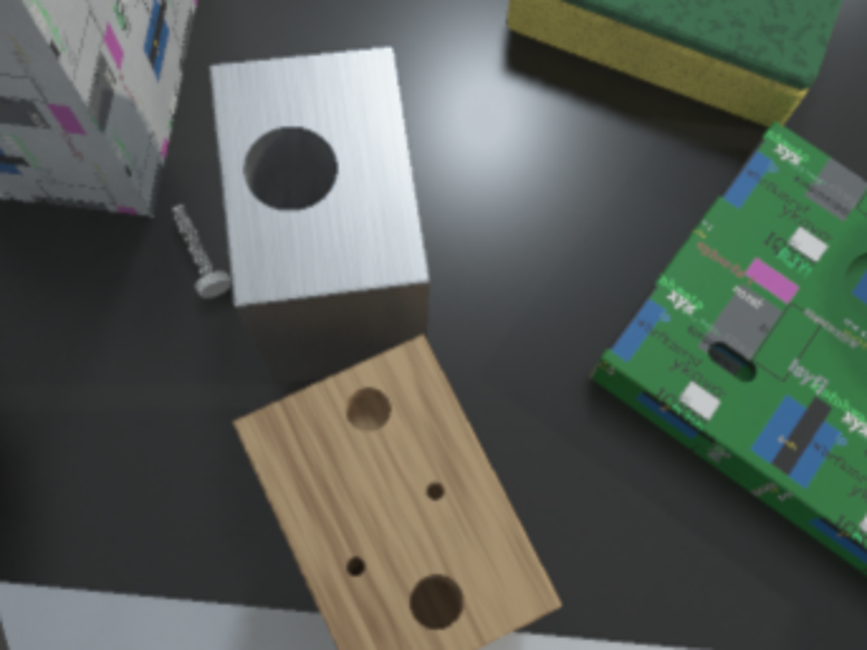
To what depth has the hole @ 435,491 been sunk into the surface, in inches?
0.2
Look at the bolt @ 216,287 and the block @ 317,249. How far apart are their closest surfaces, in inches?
0.4
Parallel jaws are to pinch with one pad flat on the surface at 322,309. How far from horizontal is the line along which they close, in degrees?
0
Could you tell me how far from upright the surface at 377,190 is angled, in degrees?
90
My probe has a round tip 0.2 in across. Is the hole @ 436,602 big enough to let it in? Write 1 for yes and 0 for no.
1
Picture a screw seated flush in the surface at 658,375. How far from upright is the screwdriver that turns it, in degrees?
1
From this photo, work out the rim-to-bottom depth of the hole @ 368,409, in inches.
0.3
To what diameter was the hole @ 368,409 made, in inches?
0.4
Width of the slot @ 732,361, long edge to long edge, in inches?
0.3
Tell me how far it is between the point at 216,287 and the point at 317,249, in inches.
2.8
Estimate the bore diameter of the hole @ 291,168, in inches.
0.9
